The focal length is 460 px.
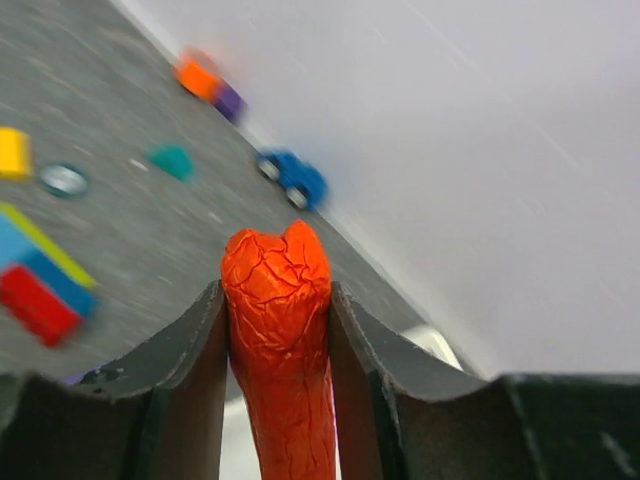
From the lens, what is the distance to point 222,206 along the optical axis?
49.4 centimetres

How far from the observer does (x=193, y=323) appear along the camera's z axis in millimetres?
102

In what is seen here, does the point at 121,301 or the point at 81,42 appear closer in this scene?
the point at 121,301

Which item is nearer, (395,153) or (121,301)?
(121,301)

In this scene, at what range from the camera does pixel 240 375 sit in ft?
0.43

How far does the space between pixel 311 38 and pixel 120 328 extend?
1.181 ft

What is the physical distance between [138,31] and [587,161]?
1.782 ft

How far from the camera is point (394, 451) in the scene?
0.06 meters

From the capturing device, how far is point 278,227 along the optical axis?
0.52 metres

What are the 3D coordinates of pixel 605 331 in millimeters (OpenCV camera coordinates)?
(294, 94, 491)

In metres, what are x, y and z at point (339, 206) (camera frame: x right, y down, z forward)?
(0.023, -0.042, 0.587)

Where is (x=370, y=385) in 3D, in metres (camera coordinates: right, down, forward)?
(0.008, 0.024, 0.076)

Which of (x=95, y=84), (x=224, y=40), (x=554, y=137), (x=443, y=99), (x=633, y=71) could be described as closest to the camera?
(x=633, y=71)

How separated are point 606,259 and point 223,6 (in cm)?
49.8

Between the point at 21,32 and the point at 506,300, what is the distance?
2.043ft

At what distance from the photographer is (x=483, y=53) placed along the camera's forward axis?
0.42 m

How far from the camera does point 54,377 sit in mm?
323

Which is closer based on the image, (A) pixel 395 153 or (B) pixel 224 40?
(A) pixel 395 153

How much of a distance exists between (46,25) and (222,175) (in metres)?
0.27

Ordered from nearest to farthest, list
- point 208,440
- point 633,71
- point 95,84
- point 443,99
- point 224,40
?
1. point 208,440
2. point 633,71
3. point 443,99
4. point 95,84
5. point 224,40

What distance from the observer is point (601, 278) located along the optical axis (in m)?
0.47

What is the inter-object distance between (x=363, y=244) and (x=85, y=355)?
1.152 feet

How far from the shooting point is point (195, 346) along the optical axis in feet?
0.29
